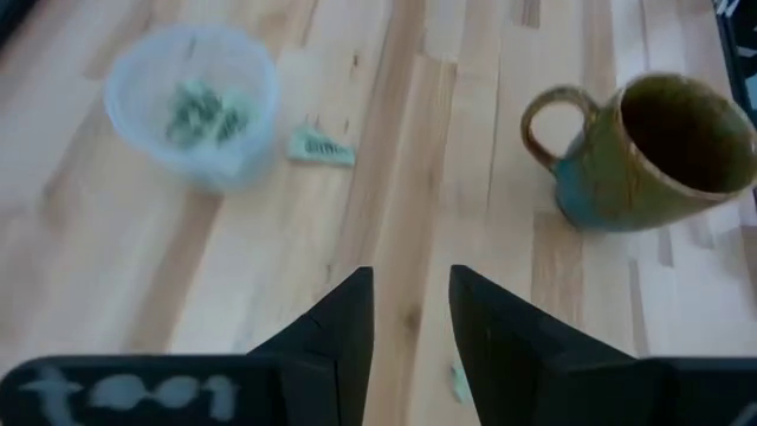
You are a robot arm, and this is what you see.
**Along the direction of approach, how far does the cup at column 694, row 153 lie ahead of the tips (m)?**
about 0.185 m

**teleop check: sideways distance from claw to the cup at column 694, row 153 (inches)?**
right by 8.8 in

